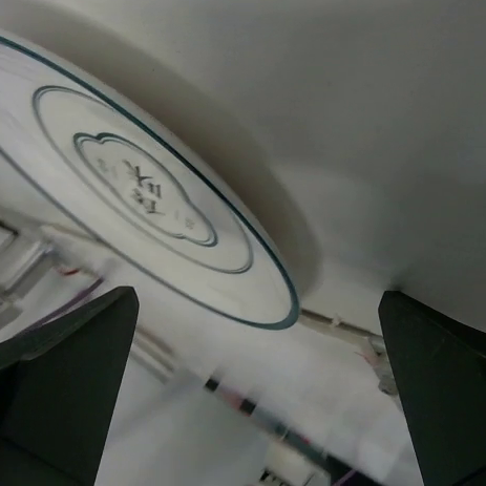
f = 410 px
the dark-rimmed plate near (131, 183) from gripper fingertips = 8.3cm
